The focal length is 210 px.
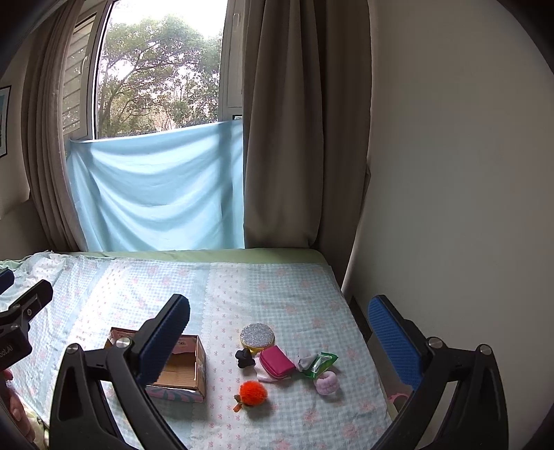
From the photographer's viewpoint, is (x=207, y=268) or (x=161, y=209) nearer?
(x=207, y=268)

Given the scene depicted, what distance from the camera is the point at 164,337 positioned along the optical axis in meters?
0.081

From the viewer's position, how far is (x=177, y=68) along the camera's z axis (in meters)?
0.818

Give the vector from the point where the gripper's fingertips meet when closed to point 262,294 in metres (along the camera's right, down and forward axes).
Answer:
(-0.052, 0.187, 0.668)

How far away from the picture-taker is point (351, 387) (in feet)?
1.532

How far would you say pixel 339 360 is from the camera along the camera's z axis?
551mm

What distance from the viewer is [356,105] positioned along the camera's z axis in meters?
0.695

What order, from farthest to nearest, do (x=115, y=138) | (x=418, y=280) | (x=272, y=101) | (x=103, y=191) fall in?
(x=103, y=191) > (x=115, y=138) > (x=272, y=101) > (x=418, y=280)

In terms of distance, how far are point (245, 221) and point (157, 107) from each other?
0.847 metres

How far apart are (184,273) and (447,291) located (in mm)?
975

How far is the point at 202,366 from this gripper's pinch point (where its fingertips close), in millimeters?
532

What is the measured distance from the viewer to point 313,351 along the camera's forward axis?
58.9cm

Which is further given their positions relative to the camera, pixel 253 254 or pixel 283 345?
pixel 253 254

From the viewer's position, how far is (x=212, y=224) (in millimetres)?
1222

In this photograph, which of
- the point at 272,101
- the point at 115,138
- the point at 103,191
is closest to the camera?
the point at 272,101

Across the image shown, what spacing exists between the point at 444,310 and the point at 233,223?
112.0cm

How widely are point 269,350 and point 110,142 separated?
1.324 m

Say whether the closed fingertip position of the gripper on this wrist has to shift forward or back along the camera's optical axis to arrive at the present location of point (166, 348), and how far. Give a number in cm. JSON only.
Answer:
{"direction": "back", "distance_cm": 4.9}

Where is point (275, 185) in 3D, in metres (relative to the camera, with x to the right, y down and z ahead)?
(0.000, -0.224, 0.933)

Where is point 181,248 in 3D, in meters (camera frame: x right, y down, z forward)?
(-0.588, 0.081, 1.242)

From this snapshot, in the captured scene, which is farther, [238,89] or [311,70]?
[238,89]

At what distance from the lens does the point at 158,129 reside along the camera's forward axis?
972 mm

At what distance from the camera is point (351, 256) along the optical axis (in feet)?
3.595

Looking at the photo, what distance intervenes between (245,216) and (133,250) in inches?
33.30

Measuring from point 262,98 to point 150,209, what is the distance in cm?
88.0

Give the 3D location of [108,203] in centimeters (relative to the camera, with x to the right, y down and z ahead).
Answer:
(-104.4, -19.9, 101.9)

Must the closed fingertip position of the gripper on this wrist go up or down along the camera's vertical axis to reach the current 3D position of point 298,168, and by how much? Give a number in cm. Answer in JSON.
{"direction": "up", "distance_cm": 31.3}
